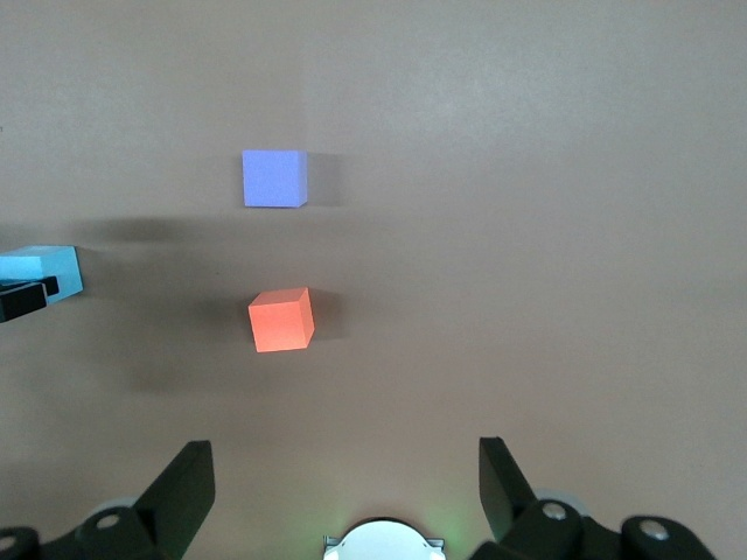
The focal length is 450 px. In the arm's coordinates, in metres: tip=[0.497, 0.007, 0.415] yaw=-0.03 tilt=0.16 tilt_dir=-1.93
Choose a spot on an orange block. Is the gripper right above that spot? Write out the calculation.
Orange block: pixel (281, 319)
Spot straight below the gripper: (381, 239)
Error right in the image ~ -0.120 m
Error up in the image ~ -0.089 m
Image right, in the arm's axes = (cos(yaw), sin(yaw)) = (cos(-0.03), sin(-0.03)) = (1.000, -0.030)
Image up, in the arm's axes = (-sin(yaw), cos(yaw)) = (0.030, 1.000)
Move = error right * image right + error up * image up = -0.120 * (1.000, -0.030) + (-0.089) * (0.030, 1.000) = (-0.123, -0.085) m
Target = tip + move = (0.497, 0.007) + (-0.123, -0.085) = (0.374, -0.078) m
Distance to move = sqrt((-0.123)**2 + (-0.085)**2) = 0.150 m
Lined up (within 0.02 m)? 0.150 >= 0.02, so no
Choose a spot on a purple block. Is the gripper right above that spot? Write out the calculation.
Purple block: pixel (274, 179)
Spot straight below the gripper: (381, 239)
Error right in the image ~ -0.117 m
Error up in the image ~ 0.079 m
Image right, in the arm's axes = (cos(yaw), sin(yaw)) = (cos(-0.03), sin(-0.03)) = (1.000, -0.030)
Image up, in the arm's axes = (-sin(yaw), cos(yaw)) = (0.030, 1.000)
Move = error right * image right + error up * image up = -0.117 * (1.000, -0.030) + 0.079 * (0.030, 1.000) = (-0.115, 0.083) m
Target = tip + move = (0.497, 0.007) + (-0.115, 0.083) = (0.382, 0.090) m
Distance to move = sqrt((-0.115)**2 + 0.083**2) = 0.142 m
Lined up (within 0.02 m)? 0.142 >= 0.02, so no
